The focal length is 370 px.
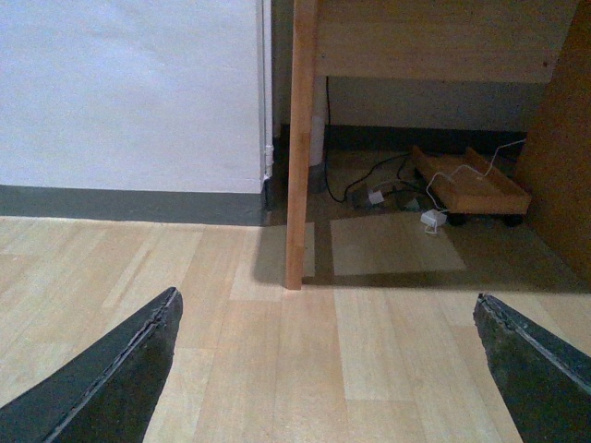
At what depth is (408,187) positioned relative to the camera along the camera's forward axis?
1366mm

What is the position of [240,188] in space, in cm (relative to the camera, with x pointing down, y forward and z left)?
(-10.4, 100.8, 14.8)

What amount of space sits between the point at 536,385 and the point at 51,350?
0.863m

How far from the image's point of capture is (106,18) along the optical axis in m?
0.824

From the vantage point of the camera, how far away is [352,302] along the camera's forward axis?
869 millimetres

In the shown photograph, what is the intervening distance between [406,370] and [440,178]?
2.412 ft

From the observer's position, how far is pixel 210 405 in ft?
2.096

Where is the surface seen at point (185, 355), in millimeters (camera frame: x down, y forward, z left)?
(254, 724, 216)

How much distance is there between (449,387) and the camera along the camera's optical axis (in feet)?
2.211

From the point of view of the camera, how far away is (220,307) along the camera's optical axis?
2.749 ft

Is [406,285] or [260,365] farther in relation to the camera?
[406,285]

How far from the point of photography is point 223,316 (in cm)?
82.0

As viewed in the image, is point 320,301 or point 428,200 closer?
point 320,301

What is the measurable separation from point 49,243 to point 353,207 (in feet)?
3.012

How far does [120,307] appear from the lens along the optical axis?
0.820 metres

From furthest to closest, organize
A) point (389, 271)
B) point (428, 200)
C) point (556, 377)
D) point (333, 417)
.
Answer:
point (428, 200), point (389, 271), point (333, 417), point (556, 377)

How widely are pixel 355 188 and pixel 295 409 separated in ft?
2.872

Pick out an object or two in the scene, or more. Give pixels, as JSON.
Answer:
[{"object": "white wall", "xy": [129, 91]}]
